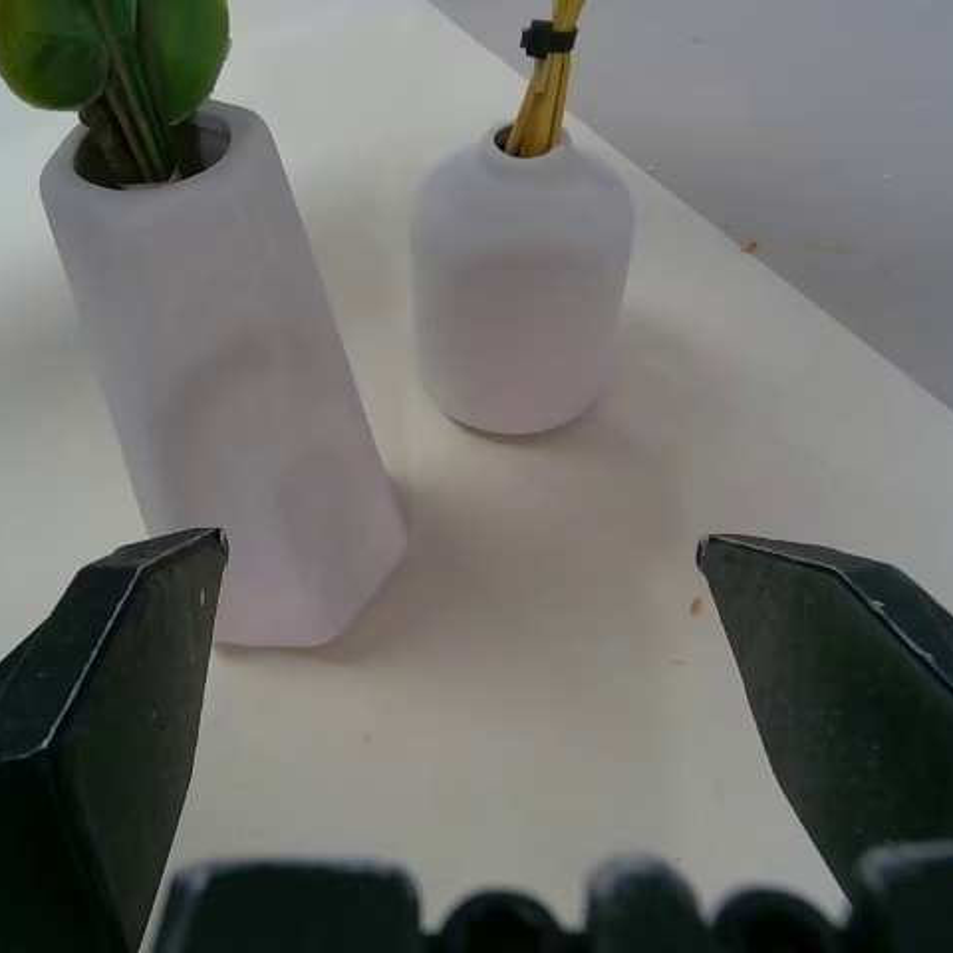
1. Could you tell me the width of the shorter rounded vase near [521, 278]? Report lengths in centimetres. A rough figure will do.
7 centimetres
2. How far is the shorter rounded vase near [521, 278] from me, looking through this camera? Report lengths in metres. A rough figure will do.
0.23 metres
